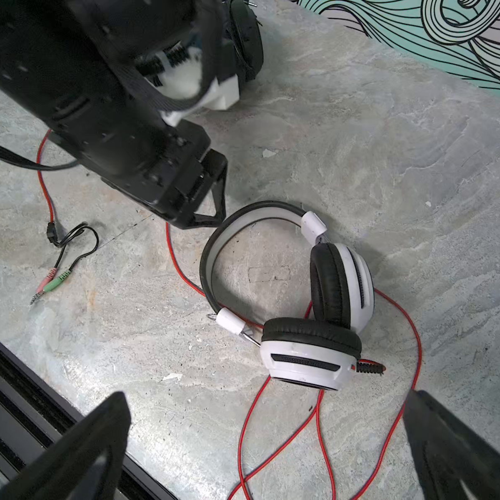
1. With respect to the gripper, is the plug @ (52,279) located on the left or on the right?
Left.
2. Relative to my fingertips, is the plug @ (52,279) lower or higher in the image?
Higher.
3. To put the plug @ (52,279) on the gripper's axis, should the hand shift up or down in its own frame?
Down.
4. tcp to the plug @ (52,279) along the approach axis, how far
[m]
Around 0.252 m.
